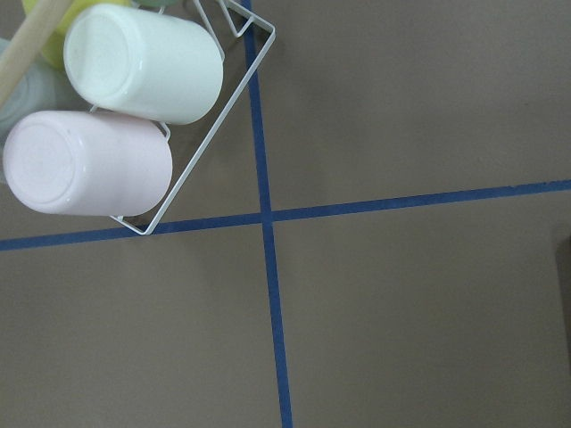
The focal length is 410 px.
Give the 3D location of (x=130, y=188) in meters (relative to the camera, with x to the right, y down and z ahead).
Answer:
(-0.099, -0.018, 0.264)

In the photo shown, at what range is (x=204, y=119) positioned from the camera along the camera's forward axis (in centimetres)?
39.5

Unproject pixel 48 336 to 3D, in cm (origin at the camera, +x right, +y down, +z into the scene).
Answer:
(-22.0, 11.1, 38.3)

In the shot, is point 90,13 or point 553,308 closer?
point 90,13

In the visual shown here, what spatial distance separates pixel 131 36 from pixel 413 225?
282 millimetres

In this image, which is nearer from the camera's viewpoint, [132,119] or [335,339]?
[132,119]

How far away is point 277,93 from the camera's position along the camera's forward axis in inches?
15.67

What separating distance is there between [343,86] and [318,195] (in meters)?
0.108

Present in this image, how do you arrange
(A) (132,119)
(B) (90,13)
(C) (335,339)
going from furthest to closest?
1. (C) (335,339)
2. (A) (132,119)
3. (B) (90,13)

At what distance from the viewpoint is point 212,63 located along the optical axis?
0.961 feet

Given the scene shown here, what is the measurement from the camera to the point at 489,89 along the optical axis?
1.307ft

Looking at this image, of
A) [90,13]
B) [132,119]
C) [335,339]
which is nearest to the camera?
[90,13]

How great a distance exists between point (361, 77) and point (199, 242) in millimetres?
221

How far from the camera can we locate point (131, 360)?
38.2 centimetres

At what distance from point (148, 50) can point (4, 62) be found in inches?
2.98

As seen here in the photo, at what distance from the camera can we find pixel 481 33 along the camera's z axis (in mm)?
402

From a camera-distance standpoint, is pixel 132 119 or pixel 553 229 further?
pixel 553 229

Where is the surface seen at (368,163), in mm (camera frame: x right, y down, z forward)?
(78, -50, 394)

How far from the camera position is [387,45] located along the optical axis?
401mm

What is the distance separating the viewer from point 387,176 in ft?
1.288

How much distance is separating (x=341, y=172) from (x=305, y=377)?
0.193 m

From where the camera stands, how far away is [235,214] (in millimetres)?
391

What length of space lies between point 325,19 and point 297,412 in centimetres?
37.3
